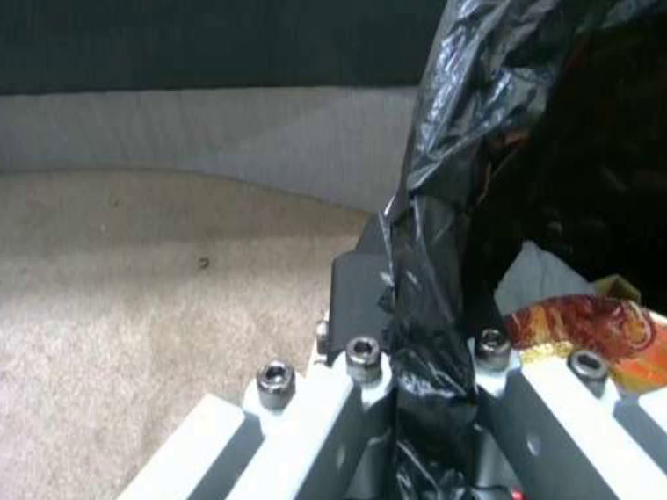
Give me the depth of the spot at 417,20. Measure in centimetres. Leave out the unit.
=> 44.5
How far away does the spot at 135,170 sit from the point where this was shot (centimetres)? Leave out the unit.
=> 73.2
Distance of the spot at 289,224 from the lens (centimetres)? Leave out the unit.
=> 64.0
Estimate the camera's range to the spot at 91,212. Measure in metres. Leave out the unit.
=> 0.677
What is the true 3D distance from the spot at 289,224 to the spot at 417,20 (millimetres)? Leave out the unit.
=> 291
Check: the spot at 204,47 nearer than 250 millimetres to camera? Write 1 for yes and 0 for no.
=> 0
